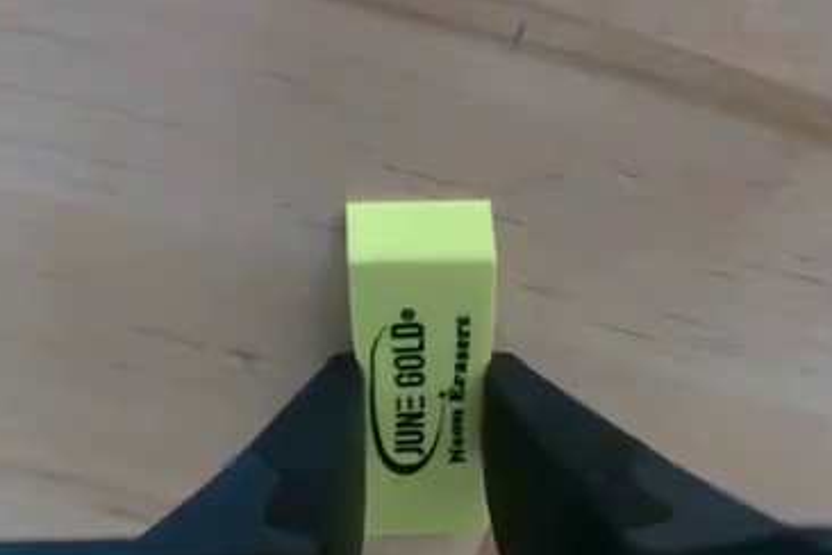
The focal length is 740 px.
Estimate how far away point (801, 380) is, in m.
0.10
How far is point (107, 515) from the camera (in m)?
0.11
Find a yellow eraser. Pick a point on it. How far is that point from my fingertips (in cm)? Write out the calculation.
Where the fingertips would meet: at (431, 387), depth ~ 10.9 cm
Yellow eraser: at (419, 362), depth ~ 9.3 cm
Forward = object depth - fingertip depth = 9.3 - 10.9 = -1.6 cm
Right of the fingertips ~ -0.3 cm
Down from the fingertips ~ -0.6 cm
Distance = sqrt(forward**2 + right**2 + down**2) = sqrt((-1.6)**2 + (-0.3)**2 + (-0.6)**2) = 1.7 cm
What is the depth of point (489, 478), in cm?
9.6
